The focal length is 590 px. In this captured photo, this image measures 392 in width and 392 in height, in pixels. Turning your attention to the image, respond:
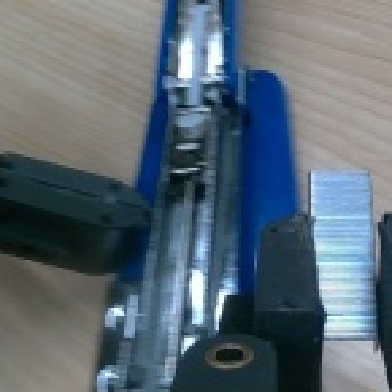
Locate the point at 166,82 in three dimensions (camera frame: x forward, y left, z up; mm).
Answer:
(190, 8, 35)

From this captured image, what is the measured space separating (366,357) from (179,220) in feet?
0.20

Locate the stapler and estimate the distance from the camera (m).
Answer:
[268, 141], 0.190 m

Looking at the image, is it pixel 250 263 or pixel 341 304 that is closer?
pixel 341 304

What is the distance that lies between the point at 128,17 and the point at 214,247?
0.15m

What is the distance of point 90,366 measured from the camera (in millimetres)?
174

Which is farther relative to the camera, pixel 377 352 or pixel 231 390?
pixel 377 352

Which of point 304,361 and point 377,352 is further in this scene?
point 377,352

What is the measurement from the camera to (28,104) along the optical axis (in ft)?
0.84

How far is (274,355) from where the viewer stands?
6.9 cm

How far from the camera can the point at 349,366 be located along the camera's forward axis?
0.15 metres

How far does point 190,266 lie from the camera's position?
0.500ft

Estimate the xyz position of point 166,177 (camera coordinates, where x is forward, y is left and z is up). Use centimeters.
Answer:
(16.6, 0.7, 0.5)

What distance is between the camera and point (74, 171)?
0.534 ft

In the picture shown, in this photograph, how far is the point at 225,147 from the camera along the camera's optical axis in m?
0.17

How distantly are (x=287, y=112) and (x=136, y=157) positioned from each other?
0.06 metres

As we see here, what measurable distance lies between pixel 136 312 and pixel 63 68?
14.0 cm

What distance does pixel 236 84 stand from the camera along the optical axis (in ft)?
0.61
